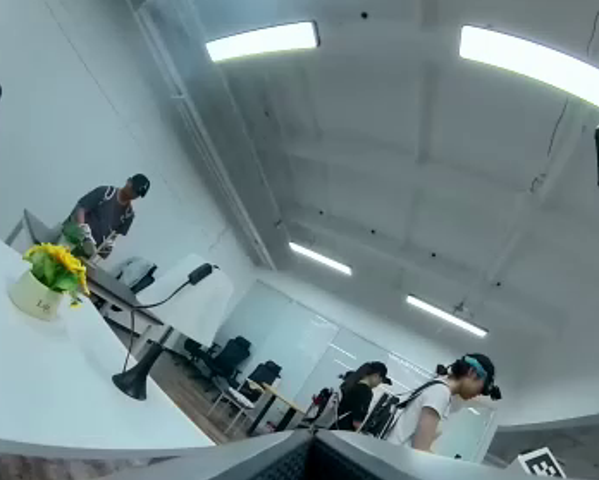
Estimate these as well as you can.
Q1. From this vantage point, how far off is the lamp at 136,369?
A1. 0.5 meters.

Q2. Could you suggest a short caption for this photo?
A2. A tilted wide-angle view of people in caps and headgear at work in a bright, white-walled room.

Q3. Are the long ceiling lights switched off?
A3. No, they're glowing.

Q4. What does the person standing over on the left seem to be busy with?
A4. They seem to be handling something with their hands at a desk or table.

